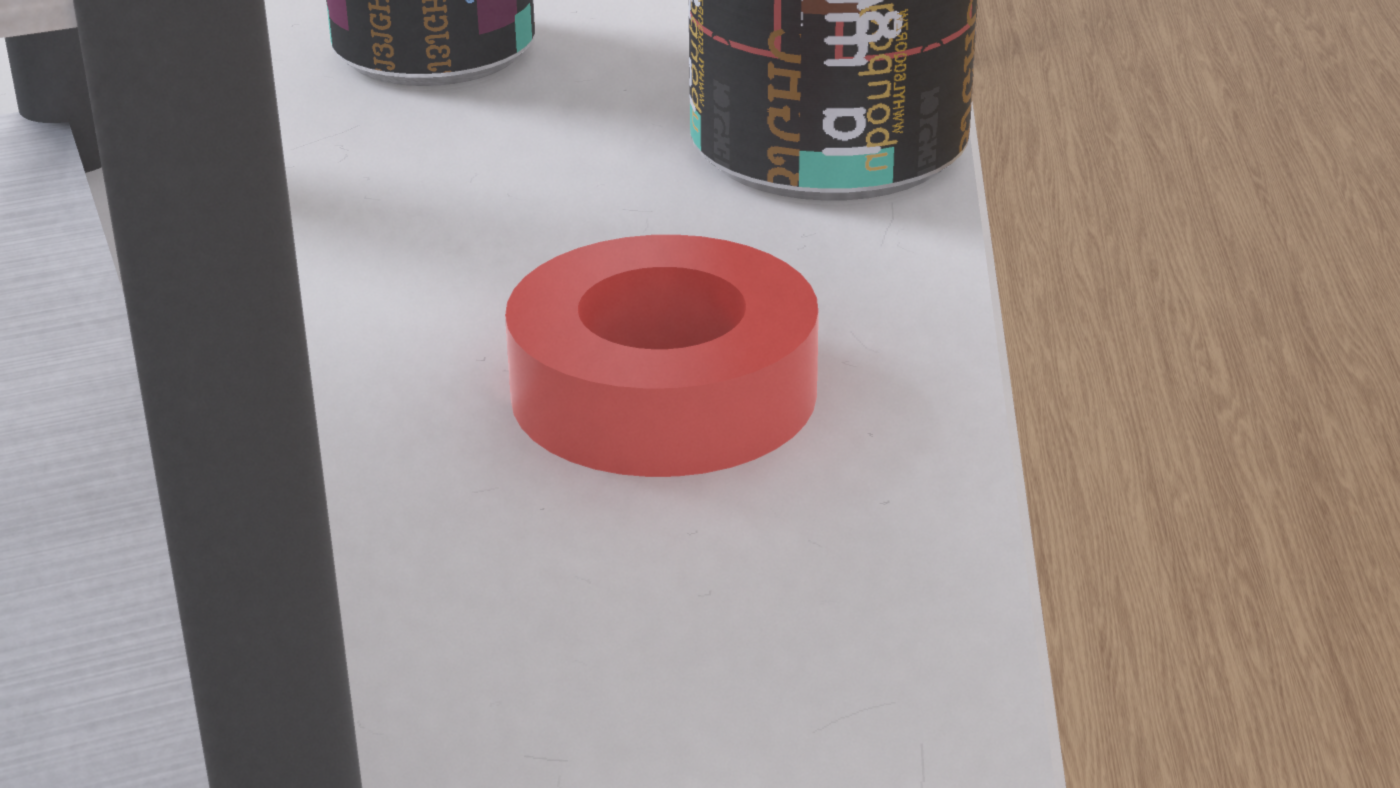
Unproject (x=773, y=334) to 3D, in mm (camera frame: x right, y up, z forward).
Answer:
(14, 11, 401)

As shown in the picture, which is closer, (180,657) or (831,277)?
(180,657)

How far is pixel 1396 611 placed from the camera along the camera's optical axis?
1.586 m

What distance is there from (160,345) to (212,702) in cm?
5.4

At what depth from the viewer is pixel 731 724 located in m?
0.336

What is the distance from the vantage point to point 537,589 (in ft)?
1.203

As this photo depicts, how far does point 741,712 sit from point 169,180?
0.141 m

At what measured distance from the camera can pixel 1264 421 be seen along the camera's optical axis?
1.808m

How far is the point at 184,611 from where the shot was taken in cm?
27.3

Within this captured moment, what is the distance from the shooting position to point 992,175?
221.1 centimetres

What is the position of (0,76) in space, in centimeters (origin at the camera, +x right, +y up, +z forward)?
(-18.0, 8.2, 55.6)

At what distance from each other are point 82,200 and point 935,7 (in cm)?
18.9

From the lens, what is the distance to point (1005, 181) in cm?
219.9

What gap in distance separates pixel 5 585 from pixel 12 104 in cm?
22.8

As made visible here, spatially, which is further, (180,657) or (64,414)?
(64,414)

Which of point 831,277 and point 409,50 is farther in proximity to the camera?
point 409,50

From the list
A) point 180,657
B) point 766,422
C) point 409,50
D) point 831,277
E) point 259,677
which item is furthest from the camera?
point 409,50

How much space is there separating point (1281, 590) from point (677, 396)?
1.306 meters

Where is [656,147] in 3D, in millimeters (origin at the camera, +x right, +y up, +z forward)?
(-10, 59, 515)

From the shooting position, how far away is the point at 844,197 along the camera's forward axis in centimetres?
48.8

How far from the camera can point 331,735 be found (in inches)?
11.20

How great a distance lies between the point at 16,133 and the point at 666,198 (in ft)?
0.490

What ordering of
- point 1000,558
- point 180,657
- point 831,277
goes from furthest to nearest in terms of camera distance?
point 831,277, point 1000,558, point 180,657
